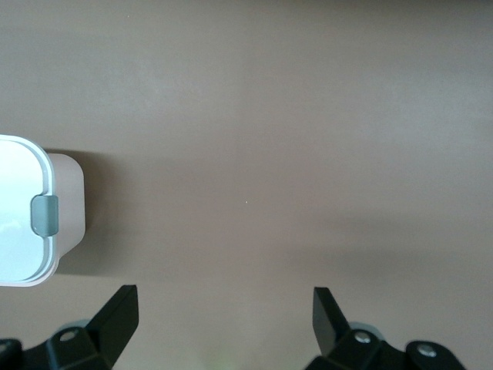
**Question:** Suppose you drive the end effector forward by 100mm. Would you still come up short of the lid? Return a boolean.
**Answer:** true

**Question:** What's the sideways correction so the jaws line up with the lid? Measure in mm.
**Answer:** 330mm left

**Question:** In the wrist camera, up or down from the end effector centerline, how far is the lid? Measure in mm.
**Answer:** 6mm up

